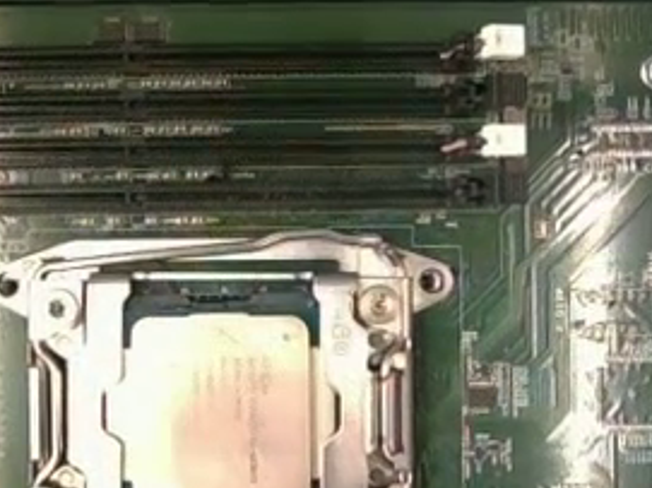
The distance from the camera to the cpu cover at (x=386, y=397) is 208 mm.
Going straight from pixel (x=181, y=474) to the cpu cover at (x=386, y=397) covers 47 mm.
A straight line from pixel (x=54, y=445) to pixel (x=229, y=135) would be 78 mm long.
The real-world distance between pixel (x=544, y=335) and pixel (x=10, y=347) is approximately 119 mm.
